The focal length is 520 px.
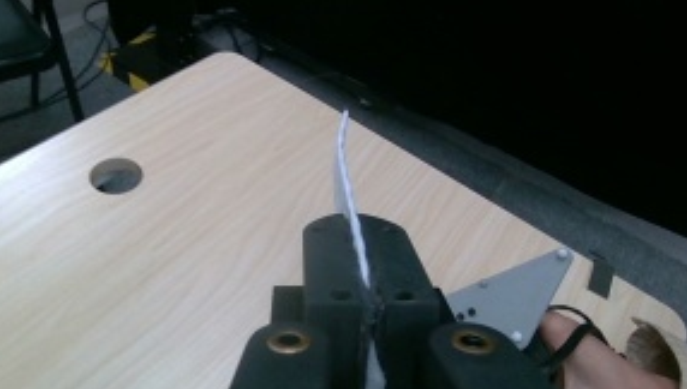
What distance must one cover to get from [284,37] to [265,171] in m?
1.353

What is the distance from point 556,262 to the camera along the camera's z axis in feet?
0.985

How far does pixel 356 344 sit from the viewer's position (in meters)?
0.082

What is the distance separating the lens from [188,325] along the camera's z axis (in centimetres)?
40.0

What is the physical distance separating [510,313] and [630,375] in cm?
10.5

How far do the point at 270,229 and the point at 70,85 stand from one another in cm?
87.8

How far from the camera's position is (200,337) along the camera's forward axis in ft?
1.298

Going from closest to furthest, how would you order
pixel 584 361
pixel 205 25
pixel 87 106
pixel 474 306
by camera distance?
pixel 474 306 → pixel 584 361 → pixel 87 106 → pixel 205 25

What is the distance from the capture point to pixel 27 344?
0.359 meters

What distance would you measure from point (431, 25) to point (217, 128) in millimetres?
1069

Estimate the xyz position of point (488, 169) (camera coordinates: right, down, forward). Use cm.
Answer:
(44.4, -7.6, 165.8)

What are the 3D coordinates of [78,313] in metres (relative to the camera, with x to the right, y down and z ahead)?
(-0.207, 0.092, 0.385)

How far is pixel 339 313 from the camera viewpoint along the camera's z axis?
8.1 cm

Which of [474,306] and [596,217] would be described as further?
[596,217]

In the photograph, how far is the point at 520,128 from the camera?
5.008 ft

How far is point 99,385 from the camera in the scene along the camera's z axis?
0.352 metres

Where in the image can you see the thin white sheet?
(349,193)

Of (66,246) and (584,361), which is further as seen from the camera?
(66,246)
